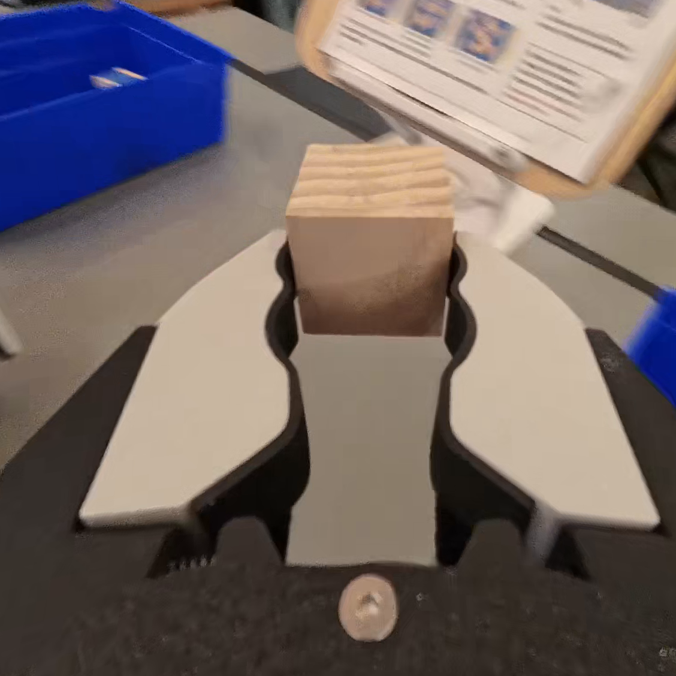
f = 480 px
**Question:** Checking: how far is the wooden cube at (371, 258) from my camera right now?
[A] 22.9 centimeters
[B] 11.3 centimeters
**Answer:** [B] 11.3 centimeters

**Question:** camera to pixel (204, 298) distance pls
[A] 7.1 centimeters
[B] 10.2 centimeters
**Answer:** [B] 10.2 centimeters

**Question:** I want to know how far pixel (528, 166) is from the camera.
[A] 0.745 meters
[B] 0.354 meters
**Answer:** [B] 0.354 meters

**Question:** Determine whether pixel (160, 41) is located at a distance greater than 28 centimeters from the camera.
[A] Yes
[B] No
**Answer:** [A] Yes

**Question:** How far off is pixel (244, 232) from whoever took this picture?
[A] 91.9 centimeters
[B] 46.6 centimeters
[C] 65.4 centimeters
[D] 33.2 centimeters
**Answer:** [B] 46.6 centimeters

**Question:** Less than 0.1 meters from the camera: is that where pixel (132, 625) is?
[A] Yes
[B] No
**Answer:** [A] Yes

